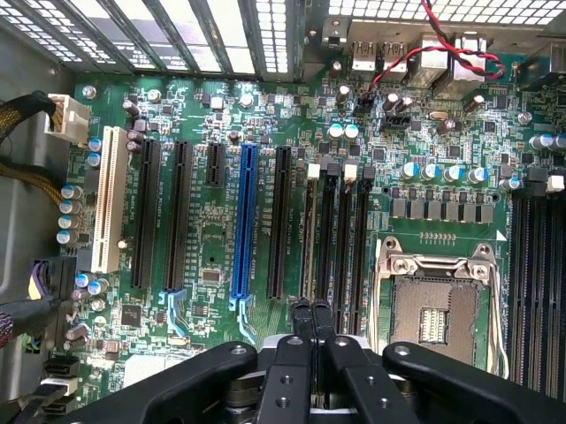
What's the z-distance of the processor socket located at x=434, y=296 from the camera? approximately 0.205 meters
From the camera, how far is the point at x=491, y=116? approximately 0.211 meters
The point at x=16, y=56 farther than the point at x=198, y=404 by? approximately 0.093 meters
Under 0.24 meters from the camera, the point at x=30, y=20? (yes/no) yes
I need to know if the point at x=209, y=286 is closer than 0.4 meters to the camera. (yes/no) yes
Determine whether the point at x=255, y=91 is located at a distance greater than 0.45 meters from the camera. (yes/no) no
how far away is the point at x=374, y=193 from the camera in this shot approximately 0.211 meters
